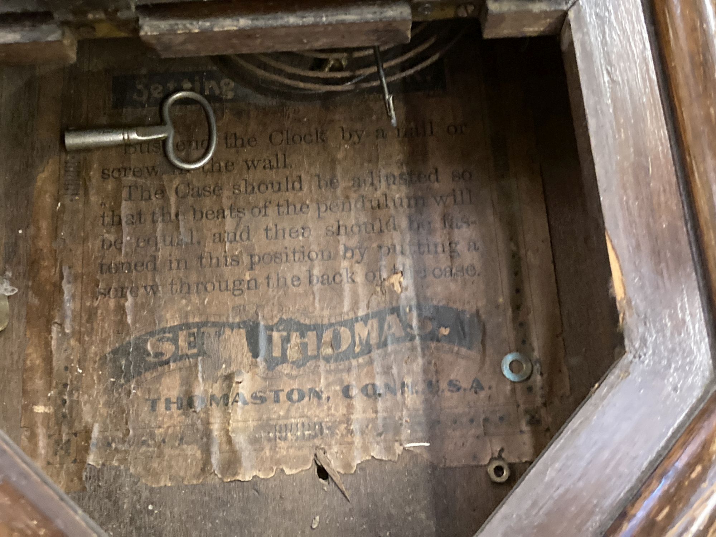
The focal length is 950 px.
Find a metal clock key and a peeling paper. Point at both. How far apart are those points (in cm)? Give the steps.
Metal clock key: pixel (147, 134), depth ~ 32.4 cm
Peeling paper: pixel (295, 301), depth ~ 31.6 cm
Difference across the image ~ 7.6 cm
Depth difference = 32.4 - 31.6 = 0.8 cm
Straight-line distance = sqrt(difference across the image**2 + depth difference**2) = sqrt(7.6**2 + 0.8**2) = 7.6 cm
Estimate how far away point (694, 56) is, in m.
0.26
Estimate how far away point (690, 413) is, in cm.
24.1
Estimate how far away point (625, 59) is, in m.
0.26
